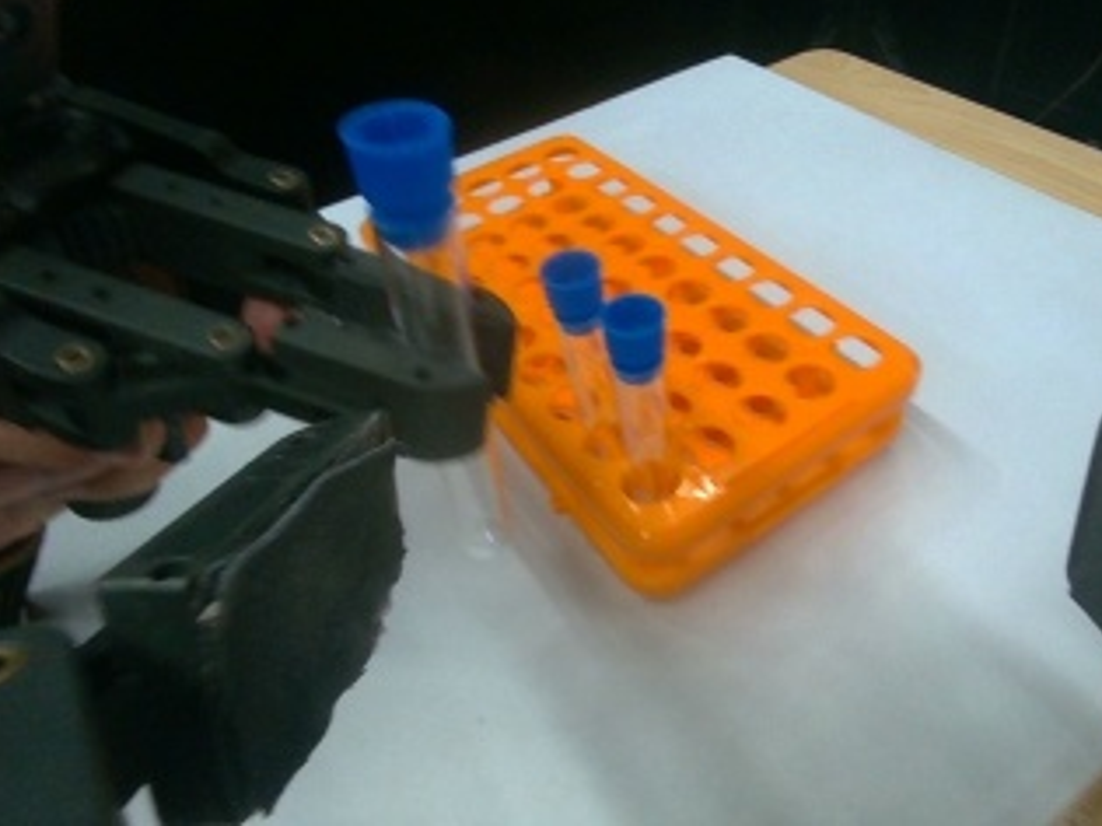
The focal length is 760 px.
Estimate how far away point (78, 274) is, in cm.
13.9
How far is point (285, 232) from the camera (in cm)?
16.0
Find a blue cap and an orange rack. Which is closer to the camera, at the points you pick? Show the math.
Blue cap: at (393, 131), depth ≈ 11.7 cm
Orange rack: at (788, 379), depth ≈ 26.6 cm
Comparison: 11.7 < 26.6
Answer: blue cap
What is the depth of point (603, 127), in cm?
51.2
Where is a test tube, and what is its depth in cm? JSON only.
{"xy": [571, 271], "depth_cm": 19.8}
